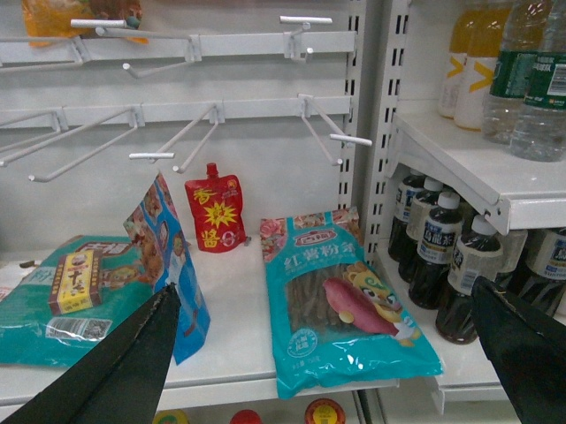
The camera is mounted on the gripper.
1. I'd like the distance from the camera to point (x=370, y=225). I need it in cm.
77.6 centimeters
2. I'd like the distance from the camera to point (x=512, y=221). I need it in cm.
34.0 centimeters
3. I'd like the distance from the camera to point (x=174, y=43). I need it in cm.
52.6 centimeters
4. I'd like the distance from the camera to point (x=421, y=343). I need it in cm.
45.2 centimeters
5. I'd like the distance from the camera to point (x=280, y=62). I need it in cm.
58.6 centimeters
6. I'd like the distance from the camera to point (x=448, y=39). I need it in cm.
59.6 centimeters
